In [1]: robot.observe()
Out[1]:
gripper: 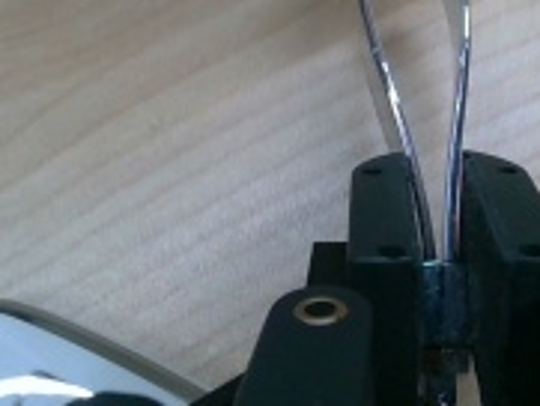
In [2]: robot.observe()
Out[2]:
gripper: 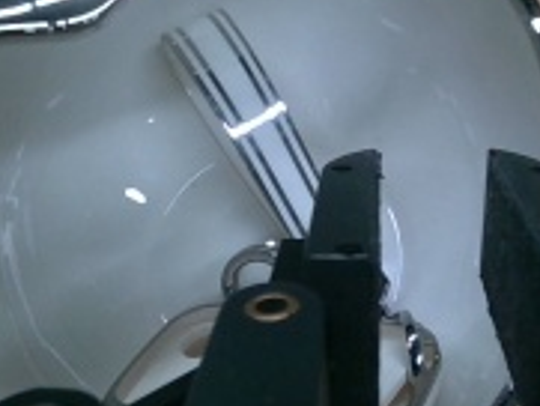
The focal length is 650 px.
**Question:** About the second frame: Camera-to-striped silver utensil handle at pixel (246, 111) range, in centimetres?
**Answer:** The striped silver utensil handle at pixel (246, 111) sits about 16.4 centimetres away.

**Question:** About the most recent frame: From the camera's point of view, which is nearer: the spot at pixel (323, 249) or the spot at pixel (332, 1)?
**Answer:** It's the spot at pixel (323, 249).

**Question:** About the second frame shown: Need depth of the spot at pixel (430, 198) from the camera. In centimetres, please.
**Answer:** Close to 16.5 centimetres.

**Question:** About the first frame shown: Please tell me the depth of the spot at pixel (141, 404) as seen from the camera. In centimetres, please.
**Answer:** Roughly 6.4 centimetres.

